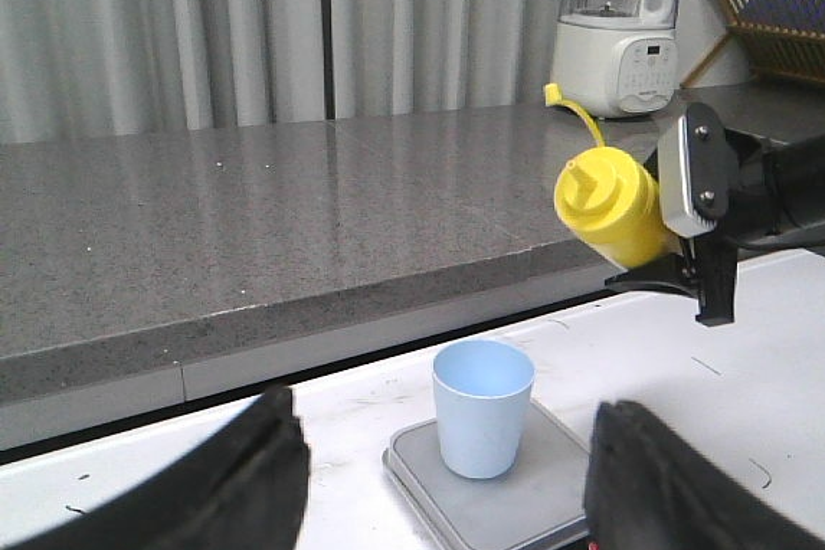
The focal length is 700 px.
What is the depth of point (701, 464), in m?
0.089
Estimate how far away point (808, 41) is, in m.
1.566
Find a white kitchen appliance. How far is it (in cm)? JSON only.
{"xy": [615, 56], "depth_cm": 126.9}
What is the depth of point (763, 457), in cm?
62.0
